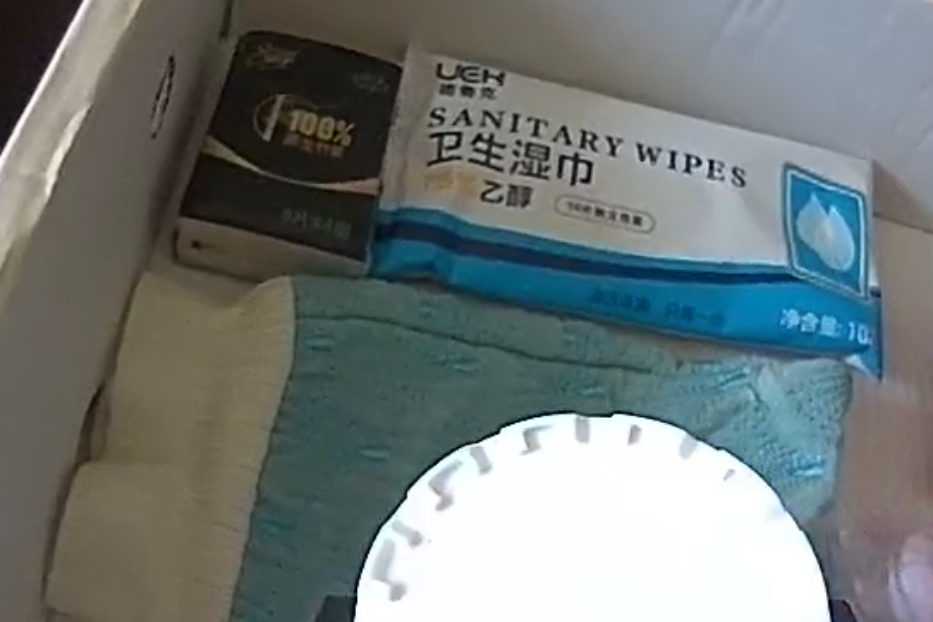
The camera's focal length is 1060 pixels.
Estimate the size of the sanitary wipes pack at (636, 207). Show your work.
Real size ~ 15.8 cm
Edge pixels: (389, 158), (874, 256)
Size in pixels = sqrt((874 - 389)**2 + (256 - 158)**2) = 495 px
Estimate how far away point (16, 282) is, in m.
0.16
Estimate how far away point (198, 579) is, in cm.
22.8
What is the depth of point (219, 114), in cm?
28.1
